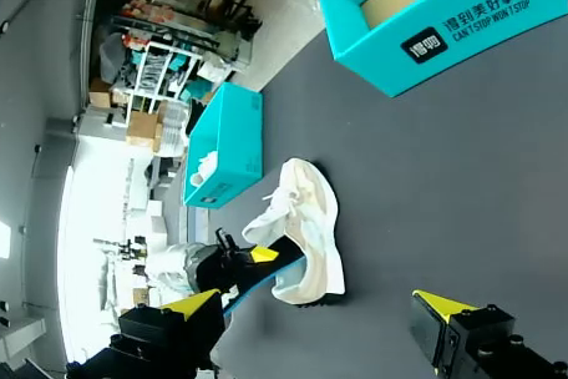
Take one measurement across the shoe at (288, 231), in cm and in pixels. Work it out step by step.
True span ≈ 16.0 cm
Endpoints: (243, 235), (332, 228)
Apparent span = √((332 − 243)² + (235 − 228)²) = 89 px
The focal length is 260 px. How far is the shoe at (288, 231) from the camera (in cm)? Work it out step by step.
Distance = focal length × true span ÷ apparent span = 260 × 16.0 ÷ 89 = 46.7 cm
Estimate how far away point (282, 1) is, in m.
2.74
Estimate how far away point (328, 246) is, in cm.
45.8
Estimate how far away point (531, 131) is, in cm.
24.1
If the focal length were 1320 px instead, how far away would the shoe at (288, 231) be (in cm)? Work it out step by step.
Distance = focal length × true span ÷ apparent span = 1320 × 16.0 ÷ 89 = 237.3 cm
